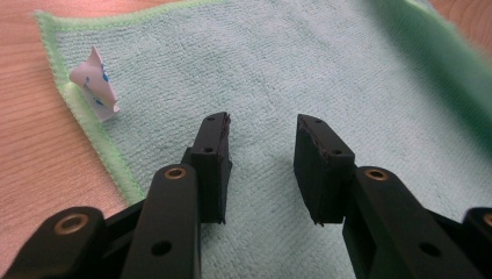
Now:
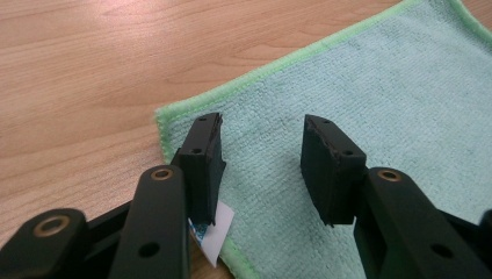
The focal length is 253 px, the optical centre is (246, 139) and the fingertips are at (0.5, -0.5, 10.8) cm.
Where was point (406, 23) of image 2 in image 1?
out of view
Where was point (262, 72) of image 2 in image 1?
[170, 6]
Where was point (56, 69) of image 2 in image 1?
out of view
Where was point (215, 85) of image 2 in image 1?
[113, 14]
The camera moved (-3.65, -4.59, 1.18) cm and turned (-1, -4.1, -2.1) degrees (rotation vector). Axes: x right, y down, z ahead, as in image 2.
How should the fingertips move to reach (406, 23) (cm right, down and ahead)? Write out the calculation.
In image 1: out of view, so can't triangulate
Depth ≈ 18.9 cm
Right of the camera ≈ 12.2 cm
Down from the camera ≈ -8.8 cm
Offset = (right, down, depth) − fingertips = (12.2, -8.8, 18.9) − (0.5, -0.5, 10.8) = (11.7, -8.3, 8.1) cm
Between the fingers? no
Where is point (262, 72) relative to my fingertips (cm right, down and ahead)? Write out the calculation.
In image 1: (170, 6)
Lens distortion: small
With the camera's turn undone = (170, 6) rotated by (1, 4.1, 2.1) degrees = (194, 0)
Parallax in y = 0 − 72 = -72 px
Pixels from centre = 0 − 139 = -139 px
Depth = (focal length × move down − pixels from centre × move ahead) / parallax = (253 × (-4.59) − (-139) × 1.18) / (-72) = (-1161.27 − (-164.02)) / (-72) = -997.25 / (-72) = 13.9 cm
Right of the camera = (x − centre x) × depth / focal length = (262 − 246) × 13.9 / 253 = 0.9 cm
Down from the camera = (y − centre y) × depth / focal length = (72 − 139) × 13.9 / 253 = -3.7 cm
Offset = (right, down, depth) − fingertips = (0.9, -3.7, 13.9) − (0.5, -0.5, 10.8) = (0.4, -3.2, 3.1) cm
Between the fingers? no
